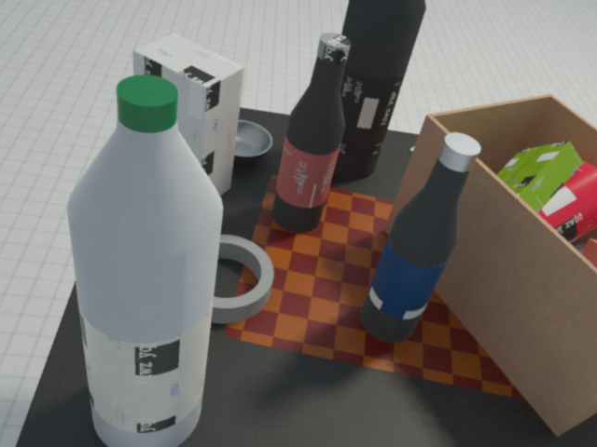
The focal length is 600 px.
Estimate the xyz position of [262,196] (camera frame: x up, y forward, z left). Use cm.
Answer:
(3.3, 74.1, 4.4)

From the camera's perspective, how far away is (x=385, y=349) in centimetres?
59.9

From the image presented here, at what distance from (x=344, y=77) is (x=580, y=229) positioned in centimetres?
31.7

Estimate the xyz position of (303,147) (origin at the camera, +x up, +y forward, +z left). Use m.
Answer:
(0.080, 0.623, -0.006)

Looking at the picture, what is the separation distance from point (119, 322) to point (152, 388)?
75mm

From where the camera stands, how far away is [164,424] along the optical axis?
457mm

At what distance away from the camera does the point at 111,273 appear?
33.8 centimetres

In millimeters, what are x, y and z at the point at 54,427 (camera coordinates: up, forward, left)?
(-165, 491, 196)

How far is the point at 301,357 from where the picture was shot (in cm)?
57.7

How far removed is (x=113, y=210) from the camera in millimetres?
322

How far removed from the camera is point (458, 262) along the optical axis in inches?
24.62

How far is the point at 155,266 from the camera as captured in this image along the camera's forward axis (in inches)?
13.16

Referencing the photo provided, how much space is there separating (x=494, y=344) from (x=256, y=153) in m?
0.39

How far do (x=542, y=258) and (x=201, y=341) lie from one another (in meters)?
0.31

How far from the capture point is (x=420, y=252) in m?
0.52

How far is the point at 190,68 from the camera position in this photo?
0.61 m

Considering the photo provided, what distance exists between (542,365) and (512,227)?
135 mm
